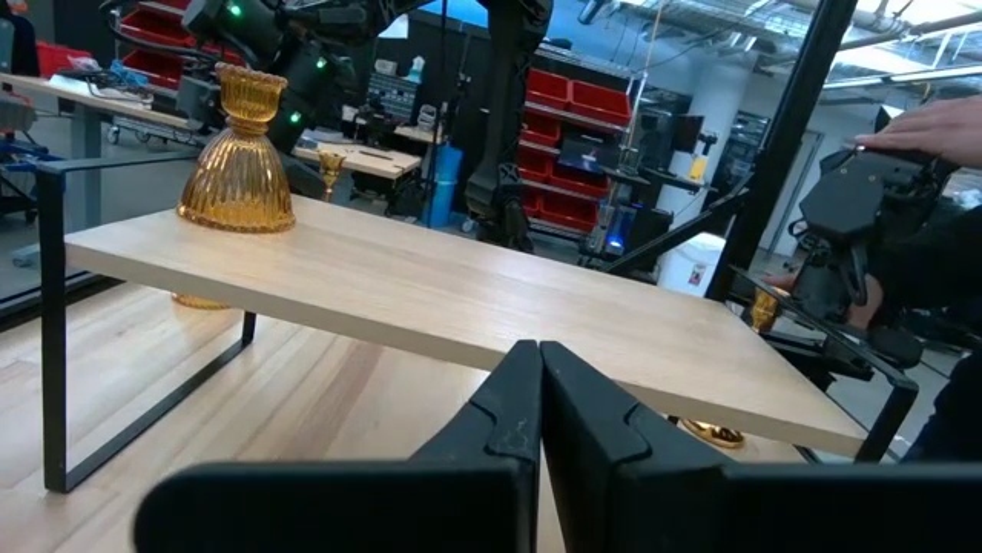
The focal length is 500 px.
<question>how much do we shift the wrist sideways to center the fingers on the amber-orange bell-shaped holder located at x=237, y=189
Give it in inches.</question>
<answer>6.4 inches left</answer>
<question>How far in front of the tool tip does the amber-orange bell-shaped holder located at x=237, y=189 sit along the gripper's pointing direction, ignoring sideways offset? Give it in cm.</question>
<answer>19.3 centimeters</answer>
